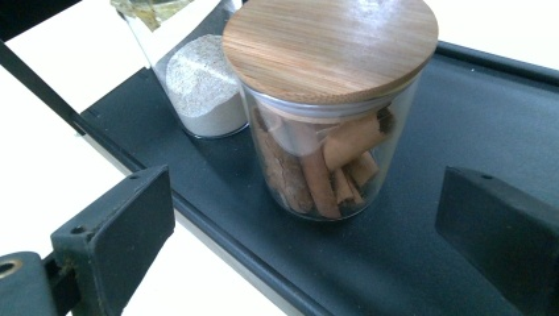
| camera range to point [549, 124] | 16 centimeters |
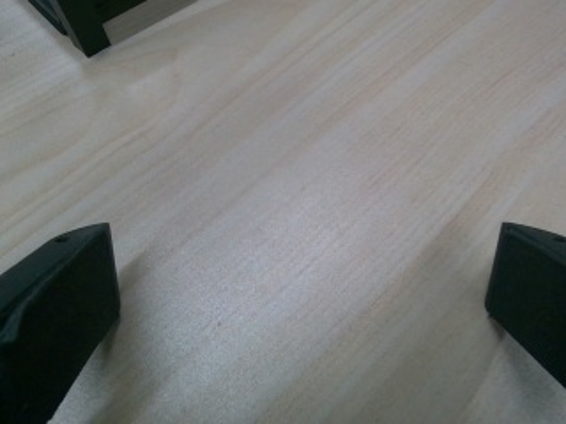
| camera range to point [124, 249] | 10 centimeters |
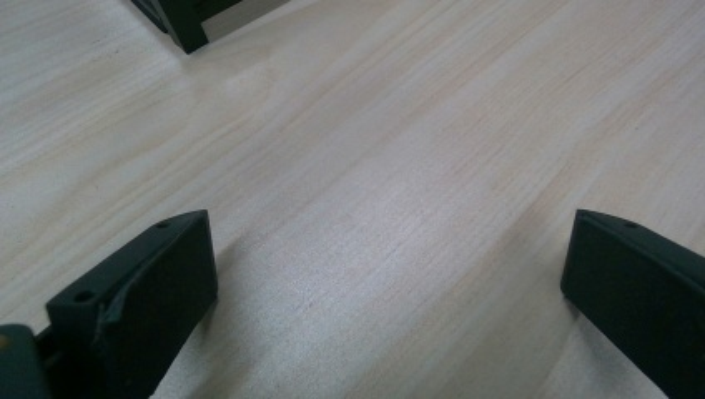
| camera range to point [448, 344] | 9 centimeters |
